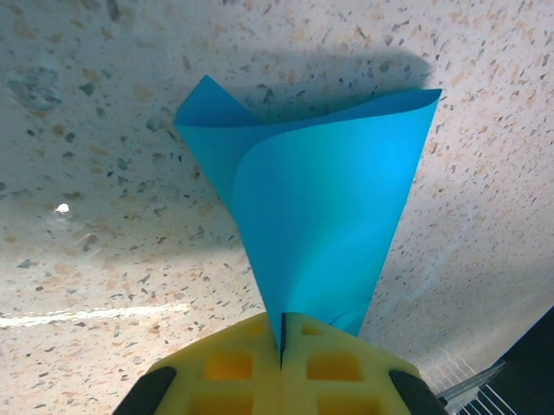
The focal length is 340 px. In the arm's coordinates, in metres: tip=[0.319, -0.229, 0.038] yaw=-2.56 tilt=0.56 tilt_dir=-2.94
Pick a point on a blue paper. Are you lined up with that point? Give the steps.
Blue paper: at (314, 189)
Going straight down, the gripper lands at: (239, 264)
Error right in the image ≈ 0.021 m
Error up in the image ≈ 0.029 m
Image right, in the arm's axes = (cos(yaw), sin(yaw)) = (cos(-2.56), sin(-2.56)) = (-0.836, -0.549)
Image up, in the arm's axes = (-sin(yaw), cos(yaw)) = (0.549, -0.836)
Move = error right × image right + error up × image up = 0.021 × (-0.836, -0.549) + 0.029 × (0.549, -0.836) = (-0.002, -0.036) m
Target = tip + move = (0.319, -0.229) + (-0.002, -0.036) = (0.317, -0.265) m
Length of the move = √((-0.002)² + (-0.036)²) = 0.036 m
Lined up (within 0.02 m)? 0.036 ≥ 0.02, so no
